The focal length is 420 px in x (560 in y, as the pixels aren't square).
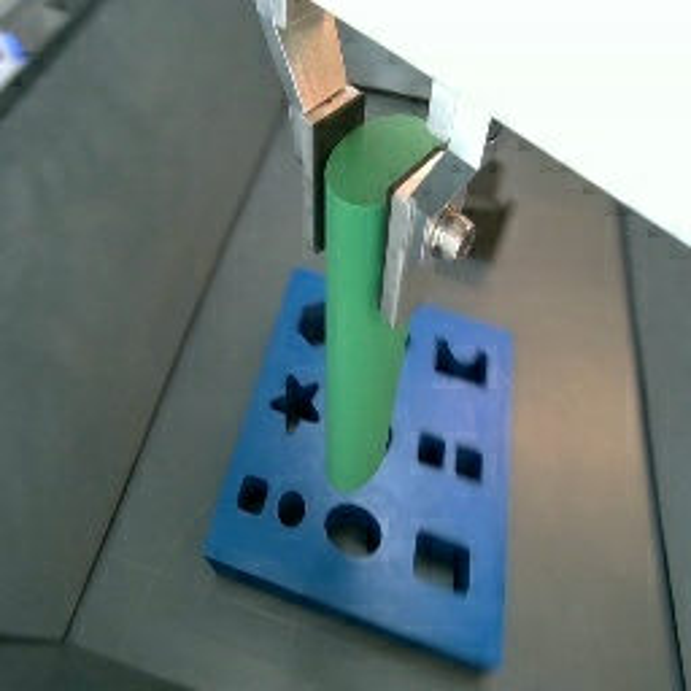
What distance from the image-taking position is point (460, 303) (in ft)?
1.64

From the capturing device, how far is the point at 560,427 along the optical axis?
433mm

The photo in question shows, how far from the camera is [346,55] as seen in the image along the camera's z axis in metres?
0.66

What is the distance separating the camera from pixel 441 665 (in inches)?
13.41

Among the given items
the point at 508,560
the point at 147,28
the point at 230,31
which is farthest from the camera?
the point at 230,31

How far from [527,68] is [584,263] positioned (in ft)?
1.78

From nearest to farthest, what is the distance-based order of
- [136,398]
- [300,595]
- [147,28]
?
1. [300,595]
2. [136,398]
3. [147,28]

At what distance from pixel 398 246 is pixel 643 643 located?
396 mm

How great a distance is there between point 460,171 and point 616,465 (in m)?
0.42

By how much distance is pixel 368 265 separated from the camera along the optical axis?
130mm

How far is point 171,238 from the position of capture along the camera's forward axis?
465mm

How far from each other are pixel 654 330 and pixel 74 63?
2.119ft

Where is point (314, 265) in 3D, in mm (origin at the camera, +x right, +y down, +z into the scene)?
(-28, -76, 518)

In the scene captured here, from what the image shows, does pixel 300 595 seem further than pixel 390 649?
No

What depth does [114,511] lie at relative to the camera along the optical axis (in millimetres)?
383

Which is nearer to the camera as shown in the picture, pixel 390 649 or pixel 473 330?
pixel 390 649

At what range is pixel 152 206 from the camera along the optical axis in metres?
0.45

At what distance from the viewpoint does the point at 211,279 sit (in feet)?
1.65

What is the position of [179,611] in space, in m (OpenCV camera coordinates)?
(-0.132, 0.165, 0.351)

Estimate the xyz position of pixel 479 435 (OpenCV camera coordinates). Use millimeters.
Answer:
(125, 58, 373)

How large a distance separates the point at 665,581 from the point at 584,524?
0.07 metres

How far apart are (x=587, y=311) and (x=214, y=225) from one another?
453 mm

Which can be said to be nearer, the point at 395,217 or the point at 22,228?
the point at 395,217
